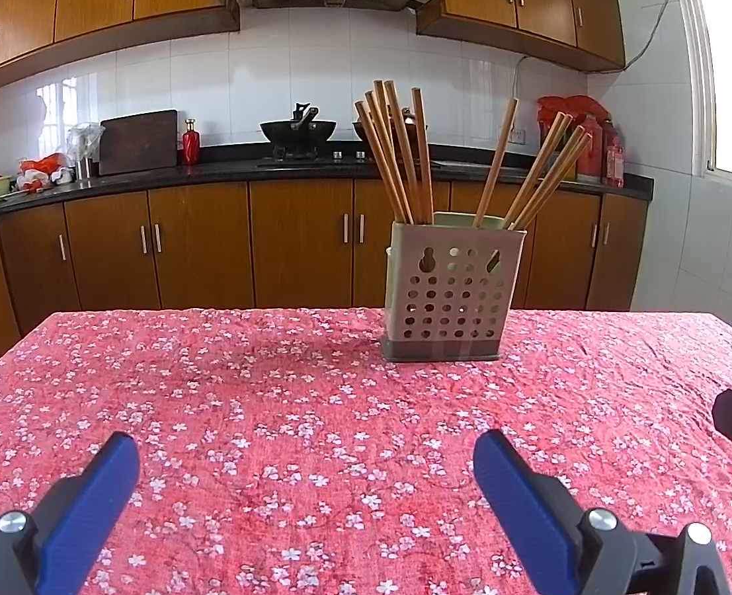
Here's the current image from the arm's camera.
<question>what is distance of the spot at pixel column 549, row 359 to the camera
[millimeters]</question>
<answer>I'd say 429 mm.</answer>
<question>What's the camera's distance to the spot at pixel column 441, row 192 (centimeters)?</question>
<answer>That's 149.4 cm.</answer>
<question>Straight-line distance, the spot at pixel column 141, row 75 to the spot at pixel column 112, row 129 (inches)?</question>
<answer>I get 12.2 in.</answer>
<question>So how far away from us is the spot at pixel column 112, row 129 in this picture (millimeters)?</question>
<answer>The camera is 1572 mm from the spot at pixel column 112, row 129.</answer>
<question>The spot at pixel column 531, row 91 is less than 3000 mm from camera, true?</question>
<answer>Yes</answer>
